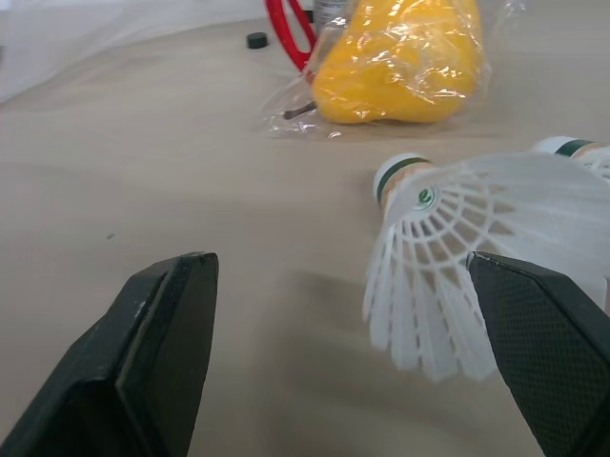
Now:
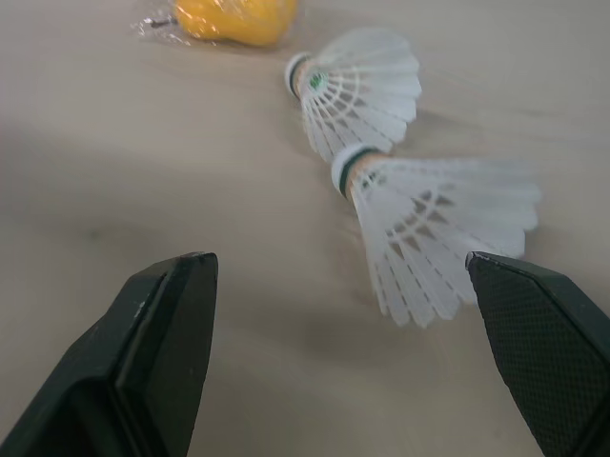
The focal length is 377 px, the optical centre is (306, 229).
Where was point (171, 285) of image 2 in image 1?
on the gripper
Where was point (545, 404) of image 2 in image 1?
on the gripper
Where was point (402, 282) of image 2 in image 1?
moved
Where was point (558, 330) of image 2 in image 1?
on the gripper
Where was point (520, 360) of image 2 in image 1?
on the gripper
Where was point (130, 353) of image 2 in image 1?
on the gripper
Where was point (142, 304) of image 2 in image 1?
on the gripper
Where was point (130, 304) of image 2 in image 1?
on the gripper
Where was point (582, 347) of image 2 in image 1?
on the gripper
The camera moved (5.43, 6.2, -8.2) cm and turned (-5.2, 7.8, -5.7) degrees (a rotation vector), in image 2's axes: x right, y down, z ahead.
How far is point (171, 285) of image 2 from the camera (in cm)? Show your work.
In image 1: it moves with the camera, so can't triangulate
Depth ≈ 7.2 cm
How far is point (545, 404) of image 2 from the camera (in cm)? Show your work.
In image 1: it moves with the camera, so can't triangulate
Depth ≈ 7.0 cm
